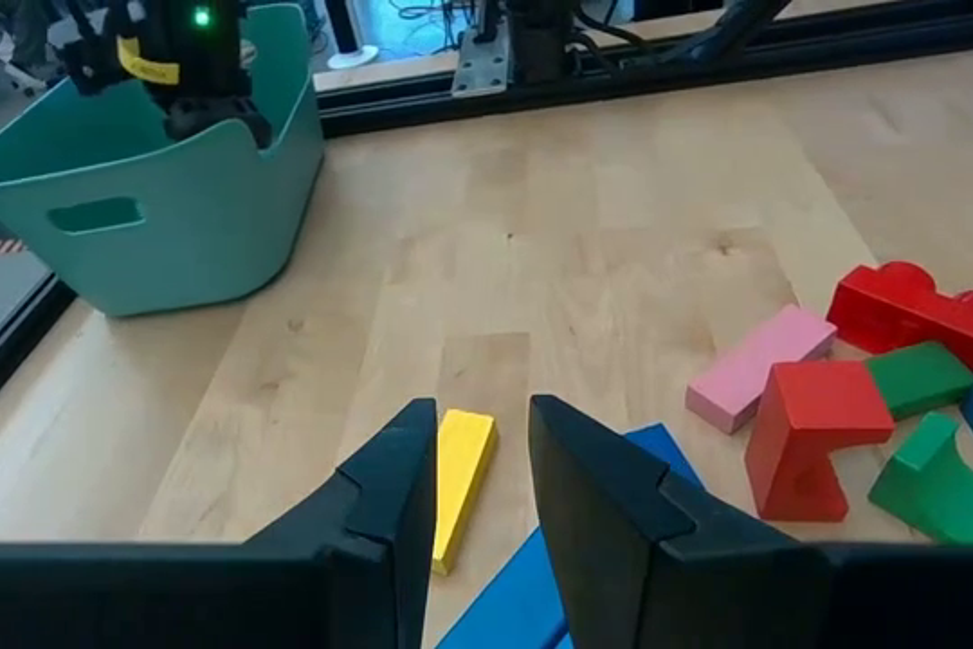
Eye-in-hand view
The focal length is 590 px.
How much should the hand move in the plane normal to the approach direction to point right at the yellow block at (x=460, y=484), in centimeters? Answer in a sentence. The in-plane displacement from the gripper axis to the yellow block at (x=460, y=484) amounts to 0.3 cm to the right and 9.2 cm down.
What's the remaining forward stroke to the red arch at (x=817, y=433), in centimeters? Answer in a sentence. Along where the gripper points, the separation between its tips and the red arch at (x=817, y=433) is 6.9 cm.
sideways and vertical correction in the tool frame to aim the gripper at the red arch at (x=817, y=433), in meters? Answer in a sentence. The in-plane displacement from the gripper axis to the red arch at (x=817, y=433) amounts to 0.115 m to the right and 0.040 m down.
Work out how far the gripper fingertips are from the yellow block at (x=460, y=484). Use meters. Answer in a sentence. Measured from the fingertips, the yellow block at (x=460, y=484) is 0.149 m away.
